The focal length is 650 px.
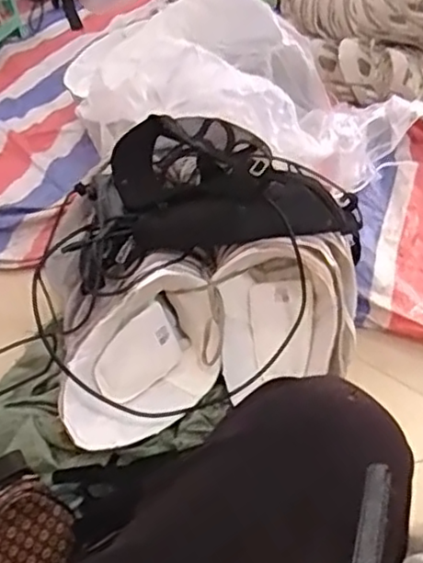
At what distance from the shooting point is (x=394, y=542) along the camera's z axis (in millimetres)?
432

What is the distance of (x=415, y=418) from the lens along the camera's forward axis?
3.101 feet

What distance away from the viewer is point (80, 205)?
1.033 meters

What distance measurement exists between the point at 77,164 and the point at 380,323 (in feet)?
2.297

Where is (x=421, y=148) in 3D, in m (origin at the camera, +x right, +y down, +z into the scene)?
(0.464, -0.294, 1.410)

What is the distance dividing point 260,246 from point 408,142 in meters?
0.681

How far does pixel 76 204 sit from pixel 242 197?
1.018ft

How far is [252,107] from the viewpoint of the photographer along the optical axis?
0.998 metres

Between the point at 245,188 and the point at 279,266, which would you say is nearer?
the point at 245,188

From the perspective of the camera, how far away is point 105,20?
1816 millimetres

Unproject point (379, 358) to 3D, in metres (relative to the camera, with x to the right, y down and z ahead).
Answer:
(0.260, 0.119, 1.001)

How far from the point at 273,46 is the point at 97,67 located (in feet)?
1.150

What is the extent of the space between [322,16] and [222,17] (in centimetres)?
30.6

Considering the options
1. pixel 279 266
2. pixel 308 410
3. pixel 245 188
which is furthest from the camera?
pixel 279 266

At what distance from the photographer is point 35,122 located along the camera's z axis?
142.2 centimetres

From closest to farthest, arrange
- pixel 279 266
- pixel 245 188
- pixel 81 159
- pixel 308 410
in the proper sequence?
pixel 308 410, pixel 245 188, pixel 279 266, pixel 81 159

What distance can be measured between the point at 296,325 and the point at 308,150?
13.40 inches

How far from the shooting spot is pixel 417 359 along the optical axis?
3.323 ft

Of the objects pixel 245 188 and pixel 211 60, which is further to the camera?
pixel 211 60

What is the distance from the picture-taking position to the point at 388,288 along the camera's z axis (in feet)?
3.570

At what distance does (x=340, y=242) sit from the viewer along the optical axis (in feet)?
2.984

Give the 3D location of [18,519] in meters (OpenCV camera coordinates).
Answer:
(-0.203, 0.250, 0.692)
